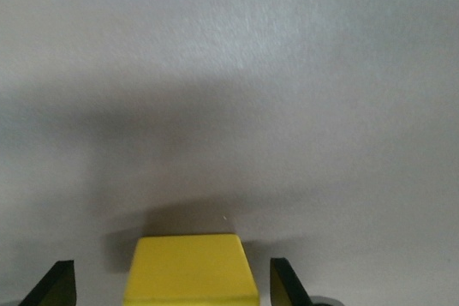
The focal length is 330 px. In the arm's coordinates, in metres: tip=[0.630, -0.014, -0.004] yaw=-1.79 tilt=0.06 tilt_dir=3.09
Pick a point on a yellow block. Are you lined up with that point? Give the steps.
Yellow block: pixel (191, 297)
Going straight down, the gripper lands at: (172, 265)
Offset right in the image ≈ 0.009 m
Offset up in the image ≈ 0.011 m, ignoring height (the point only appears below the landing spot because of the viewpoint)
Image right, in the arm's axes = (cos(yaw), sin(yaw)) = (cos(-1.79), sin(-1.79)) = (-0.217, -0.976)
Image up, in the arm's axes = (-sin(yaw), cos(yaw)) = (0.976, -0.217)
Move = offset right · image right + offset up · image up = 0.009 · (-0.217, -0.976) + 0.011 · (0.976, -0.217) = (0.009, -0.011) m
Target = tip + move = (0.630, -0.014) + (0.009, -0.011) = (0.639, -0.025) m
Distance to move = √(0.009² + (-0.011)²) = 0.014 m
Lined up (within 0.02 m)? 0.014 < 0.02, so yes
